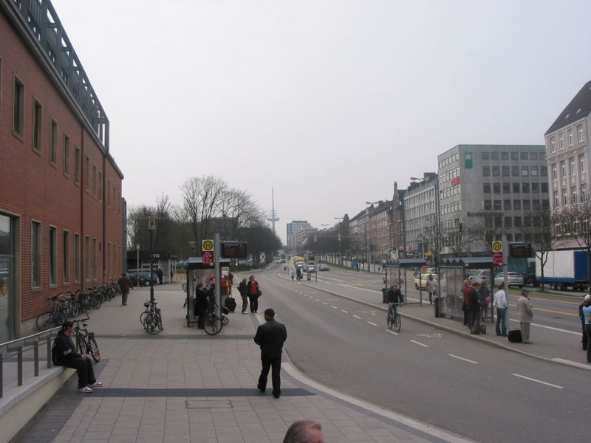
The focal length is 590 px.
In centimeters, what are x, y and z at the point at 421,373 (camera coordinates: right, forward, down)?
(267, 1242, 322)

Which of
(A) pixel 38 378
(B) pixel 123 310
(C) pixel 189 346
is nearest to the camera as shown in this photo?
(A) pixel 38 378

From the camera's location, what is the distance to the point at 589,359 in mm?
13391

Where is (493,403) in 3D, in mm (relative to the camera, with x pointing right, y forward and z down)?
(3219, 9500, 2955)

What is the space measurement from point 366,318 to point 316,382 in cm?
1388

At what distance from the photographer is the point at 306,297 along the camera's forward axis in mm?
40000

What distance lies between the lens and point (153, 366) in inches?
492

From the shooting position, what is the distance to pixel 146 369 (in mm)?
12086

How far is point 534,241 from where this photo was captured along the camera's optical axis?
47.6m

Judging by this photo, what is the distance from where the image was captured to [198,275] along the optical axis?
21.9 m

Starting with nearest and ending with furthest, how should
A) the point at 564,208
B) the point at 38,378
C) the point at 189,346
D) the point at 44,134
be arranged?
the point at 38,378 → the point at 189,346 → the point at 44,134 → the point at 564,208

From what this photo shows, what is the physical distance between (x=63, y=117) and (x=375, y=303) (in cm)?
1877

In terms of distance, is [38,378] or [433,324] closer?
[38,378]

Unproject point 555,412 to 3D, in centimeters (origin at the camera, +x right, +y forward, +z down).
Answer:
(393, 887, 289)

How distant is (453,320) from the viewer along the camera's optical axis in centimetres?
2319

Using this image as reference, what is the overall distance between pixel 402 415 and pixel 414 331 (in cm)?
1215

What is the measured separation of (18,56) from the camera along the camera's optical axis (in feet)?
55.3

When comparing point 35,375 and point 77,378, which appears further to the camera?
point 77,378

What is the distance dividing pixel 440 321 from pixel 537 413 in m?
14.3

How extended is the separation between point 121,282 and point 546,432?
25.4 m

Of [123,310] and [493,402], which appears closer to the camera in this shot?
[493,402]

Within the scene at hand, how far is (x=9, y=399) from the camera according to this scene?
22.3 ft

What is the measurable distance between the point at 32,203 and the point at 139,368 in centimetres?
874
